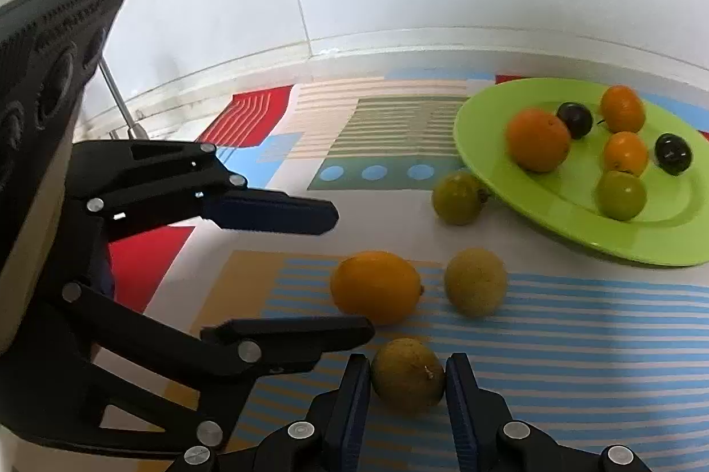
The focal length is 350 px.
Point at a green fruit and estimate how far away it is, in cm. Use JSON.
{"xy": [457, 197], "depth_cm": 17.5}
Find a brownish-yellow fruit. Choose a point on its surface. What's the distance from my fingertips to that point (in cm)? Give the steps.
Where the fingertips would meet: at (410, 366), depth ≈ 12.9 cm
Brownish-yellow fruit: at (407, 375), depth ≈ 10.9 cm
Forward = object depth - fingertip depth = 10.9 - 12.9 = -2.0 cm
Right of the fingertips ≈ -0.1 cm
Down from the fingertips ≈ -0.3 cm
Distance = √(forward² + right² + down²) = √((-2.0)² + (-0.1)² + (-0.3)²) = 2.0 cm
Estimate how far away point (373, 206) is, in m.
0.21
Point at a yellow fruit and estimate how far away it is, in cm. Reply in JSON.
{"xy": [475, 281], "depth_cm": 14.0}
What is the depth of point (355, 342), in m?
0.12
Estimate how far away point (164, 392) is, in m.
0.14
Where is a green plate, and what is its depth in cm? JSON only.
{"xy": [705, 231], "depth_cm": 14.8}
